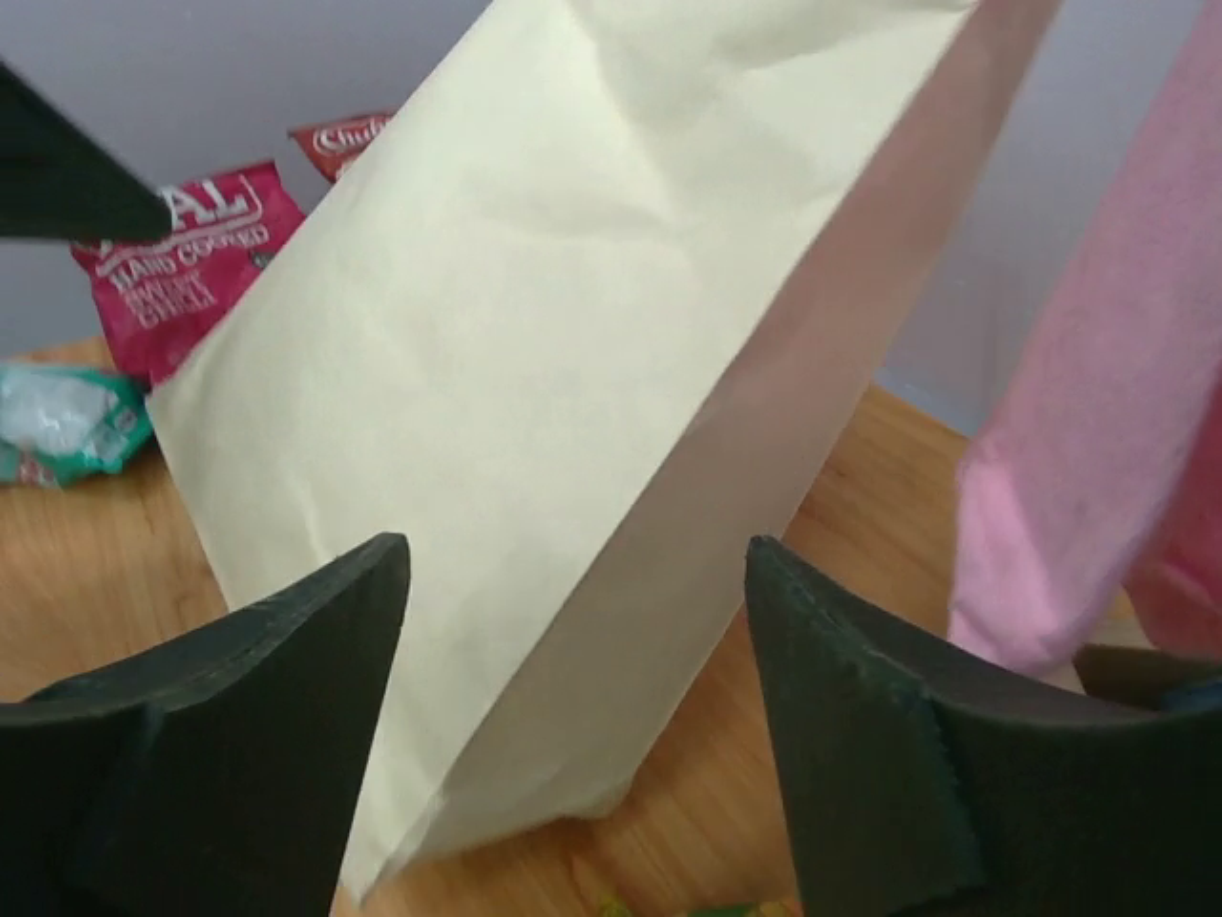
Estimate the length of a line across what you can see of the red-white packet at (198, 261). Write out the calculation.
Real size ≈ 15.9 cm
Edges: (102, 322), (293, 202)
Size in pixels = √((293 − 102)² + (322 − 202)²) = 226 px
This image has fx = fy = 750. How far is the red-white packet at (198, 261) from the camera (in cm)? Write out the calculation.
Depth = focal length × real size ÷ size in pixels = 750 × 15.9 ÷ 226 = 52.8 cm
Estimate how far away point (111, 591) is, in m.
0.377
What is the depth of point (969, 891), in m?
0.067
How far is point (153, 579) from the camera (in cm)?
38.3
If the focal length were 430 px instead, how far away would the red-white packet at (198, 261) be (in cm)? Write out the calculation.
Depth = focal length × real size ÷ size in pixels = 430 × 15.9 ÷ 226 = 30.3 cm
